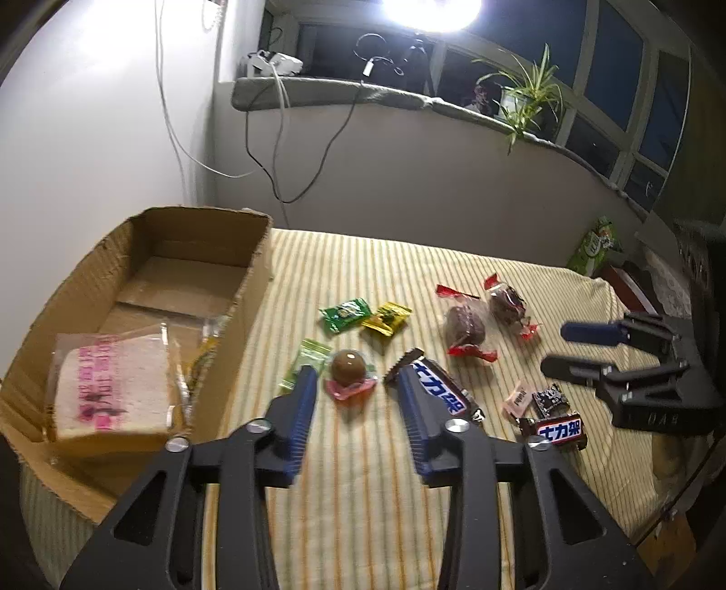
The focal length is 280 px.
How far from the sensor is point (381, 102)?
479 millimetres

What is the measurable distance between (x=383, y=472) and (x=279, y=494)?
0.07 metres

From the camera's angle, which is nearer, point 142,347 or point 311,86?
point 142,347

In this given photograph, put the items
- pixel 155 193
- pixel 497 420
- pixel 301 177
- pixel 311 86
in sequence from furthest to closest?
pixel 301 177, pixel 311 86, pixel 155 193, pixel 497 420

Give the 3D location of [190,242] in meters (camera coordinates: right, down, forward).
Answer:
(-0.177, -0.062, 0.251)

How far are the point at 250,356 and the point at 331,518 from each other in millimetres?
132

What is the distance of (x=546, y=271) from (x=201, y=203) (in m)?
0.69

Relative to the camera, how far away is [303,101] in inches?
18.36

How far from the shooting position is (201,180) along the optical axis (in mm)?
498

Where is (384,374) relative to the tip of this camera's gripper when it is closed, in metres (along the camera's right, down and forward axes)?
(0.020, 0.022, 0.081)

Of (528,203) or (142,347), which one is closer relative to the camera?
(142,347)

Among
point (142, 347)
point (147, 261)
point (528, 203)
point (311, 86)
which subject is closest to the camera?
point (142, 347)

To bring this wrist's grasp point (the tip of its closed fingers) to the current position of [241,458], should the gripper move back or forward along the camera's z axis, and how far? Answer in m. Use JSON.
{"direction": "back", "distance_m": 0.068}

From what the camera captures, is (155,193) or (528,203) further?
(528,203)

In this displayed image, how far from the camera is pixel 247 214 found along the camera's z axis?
23.1 centimetres

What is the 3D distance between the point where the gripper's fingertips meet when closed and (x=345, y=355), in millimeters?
74

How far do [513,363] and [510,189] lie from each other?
595 millimetres

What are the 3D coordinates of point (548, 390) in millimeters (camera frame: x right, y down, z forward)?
(182, 84, 212)

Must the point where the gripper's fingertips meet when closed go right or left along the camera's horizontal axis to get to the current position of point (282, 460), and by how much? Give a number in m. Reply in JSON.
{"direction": "left", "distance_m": 0.022}

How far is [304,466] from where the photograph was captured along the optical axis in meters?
0.15

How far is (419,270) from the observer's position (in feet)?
1.03

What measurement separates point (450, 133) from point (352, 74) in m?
0.69

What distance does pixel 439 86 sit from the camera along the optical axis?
98.7 centimetres

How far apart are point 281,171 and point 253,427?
618 mm

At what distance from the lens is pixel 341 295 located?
26.6cm

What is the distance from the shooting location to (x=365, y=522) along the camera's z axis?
0.13 metres

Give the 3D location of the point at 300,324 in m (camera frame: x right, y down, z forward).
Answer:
(-0.049, 0.019, 0.233)
